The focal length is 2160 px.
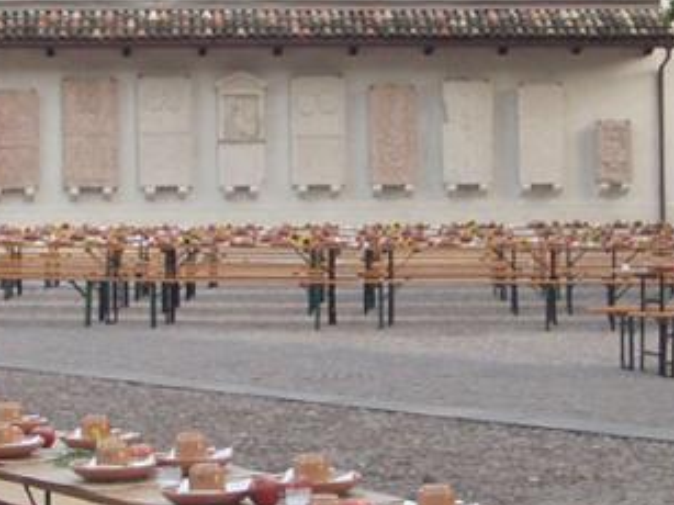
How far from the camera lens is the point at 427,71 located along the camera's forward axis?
1225 inches

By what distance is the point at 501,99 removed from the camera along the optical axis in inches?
1232

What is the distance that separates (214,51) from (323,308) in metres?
6.89

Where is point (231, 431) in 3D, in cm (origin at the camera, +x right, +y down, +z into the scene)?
(-64, 109, 1328)

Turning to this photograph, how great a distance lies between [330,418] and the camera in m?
13.9

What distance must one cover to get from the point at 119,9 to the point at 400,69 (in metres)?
4.10

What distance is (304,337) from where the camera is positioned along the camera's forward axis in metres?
20.9

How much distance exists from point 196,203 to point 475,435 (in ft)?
59.8

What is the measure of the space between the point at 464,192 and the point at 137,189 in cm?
468

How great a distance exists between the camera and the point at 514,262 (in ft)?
74.6

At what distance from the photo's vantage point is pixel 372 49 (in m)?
30.9

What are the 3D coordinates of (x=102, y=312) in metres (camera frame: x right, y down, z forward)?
(-2.49, 0.64, 23.06)

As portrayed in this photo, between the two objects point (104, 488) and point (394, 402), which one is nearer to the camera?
point (104, 488)

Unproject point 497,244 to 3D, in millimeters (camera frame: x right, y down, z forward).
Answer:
(1706, -83, 23005)

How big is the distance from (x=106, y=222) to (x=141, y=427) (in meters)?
17.2

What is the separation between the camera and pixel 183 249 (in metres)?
23.8

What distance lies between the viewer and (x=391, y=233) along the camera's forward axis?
24140 millimetres

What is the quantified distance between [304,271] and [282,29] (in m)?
7.67

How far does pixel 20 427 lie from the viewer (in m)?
7.31
